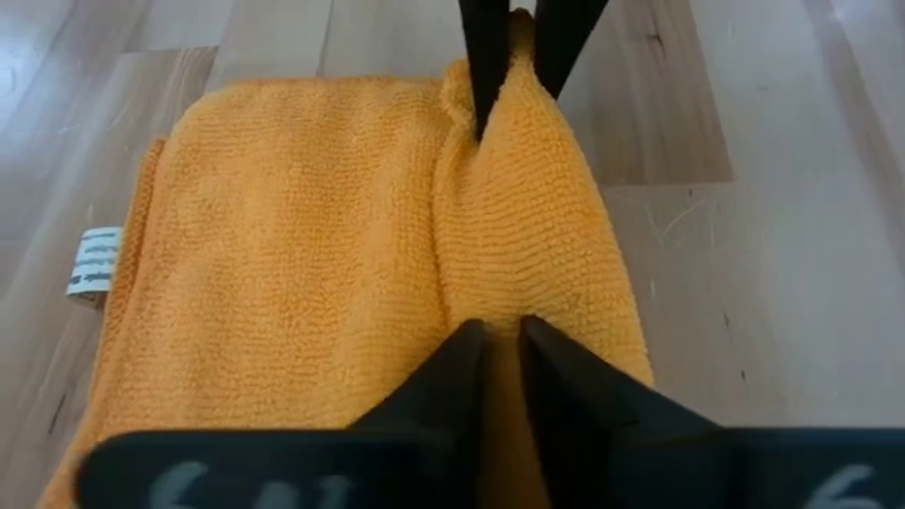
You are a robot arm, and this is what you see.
Does moving the orange-yellow towel located at (313, 242) to the image centre require increasing its x-coordinate? yes
Which side of the image, right or left, is nearer to the orange-yellow towel located at (313, 242)? left
To push the small white tag located at (96, 265) off the nearer of the photo's left and right edges, which side of it do I poke, left or right? right
